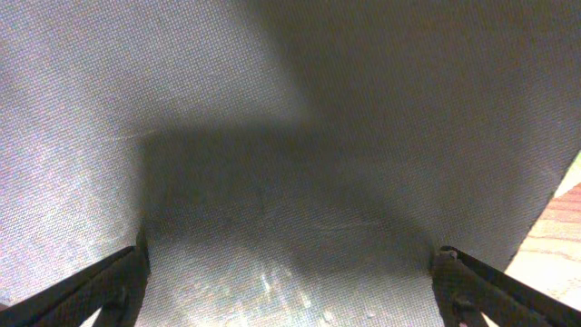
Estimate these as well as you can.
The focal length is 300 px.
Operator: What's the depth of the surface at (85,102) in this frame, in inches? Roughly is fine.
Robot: around 4 in
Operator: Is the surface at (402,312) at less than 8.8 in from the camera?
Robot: yes
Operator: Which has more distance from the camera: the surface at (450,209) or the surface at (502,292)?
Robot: the surface at (450,209)
